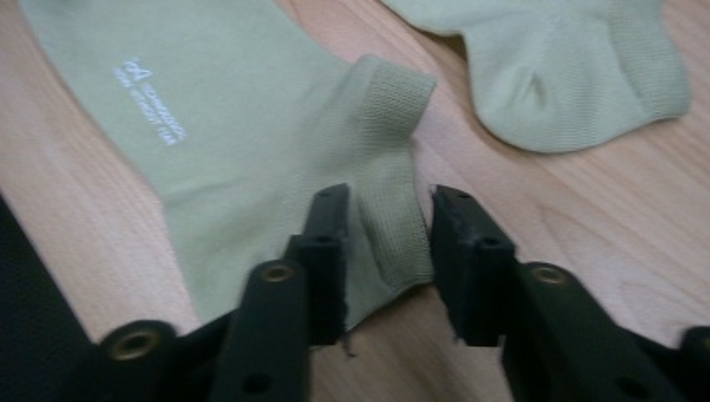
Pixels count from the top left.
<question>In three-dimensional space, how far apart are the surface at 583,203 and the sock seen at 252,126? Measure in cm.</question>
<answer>11.3</answer>
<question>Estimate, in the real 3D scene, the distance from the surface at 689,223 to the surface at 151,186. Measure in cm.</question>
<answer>17.3</answer>
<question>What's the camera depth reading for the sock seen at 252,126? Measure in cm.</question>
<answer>12.7</answer>
